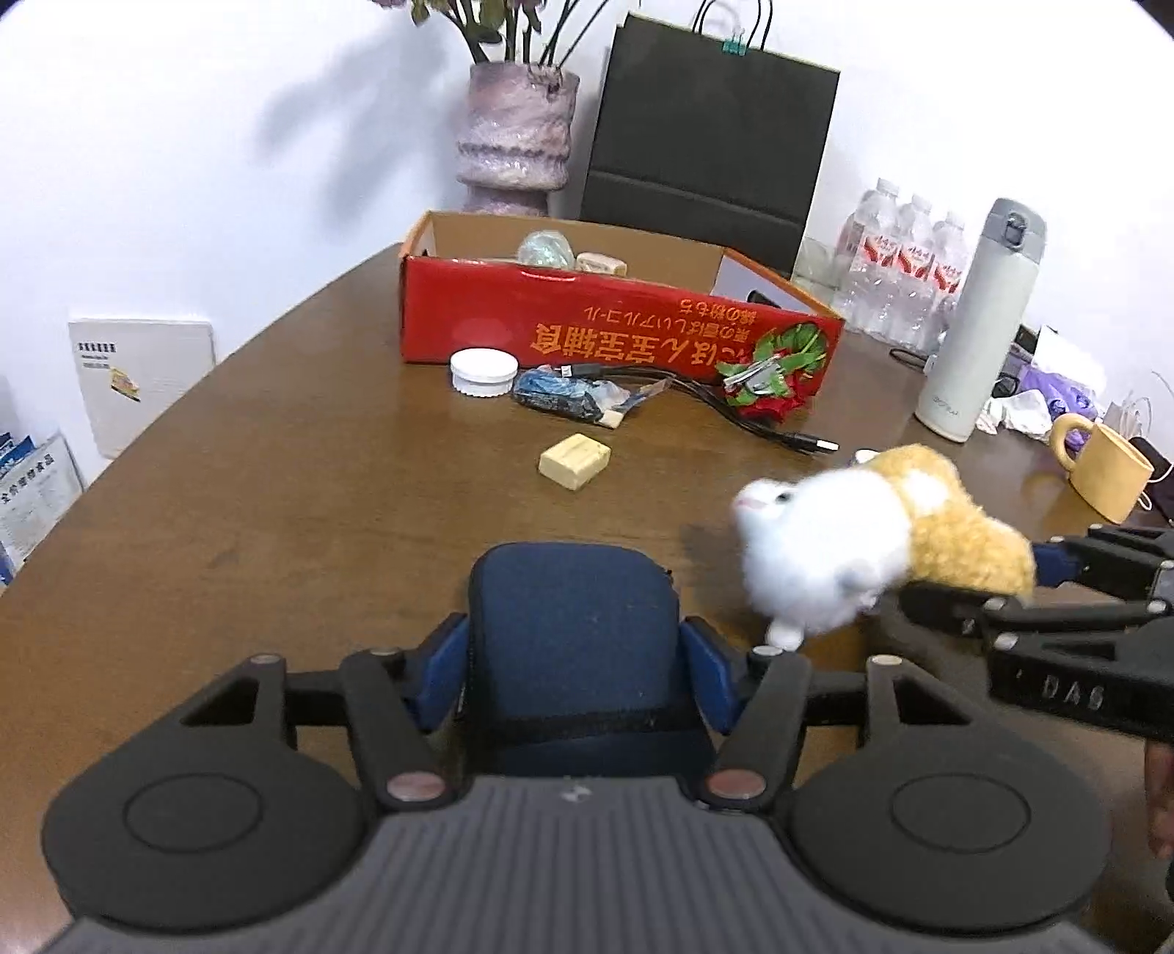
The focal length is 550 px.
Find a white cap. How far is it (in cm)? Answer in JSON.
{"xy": [483, 372], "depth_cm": 30.9}
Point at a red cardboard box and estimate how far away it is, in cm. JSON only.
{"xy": [690, 306], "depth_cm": 34.2}
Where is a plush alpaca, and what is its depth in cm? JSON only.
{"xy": [829, 541], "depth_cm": 17.2}
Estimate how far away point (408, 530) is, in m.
0.216
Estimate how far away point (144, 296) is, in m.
0.685
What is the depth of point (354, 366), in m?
0.325
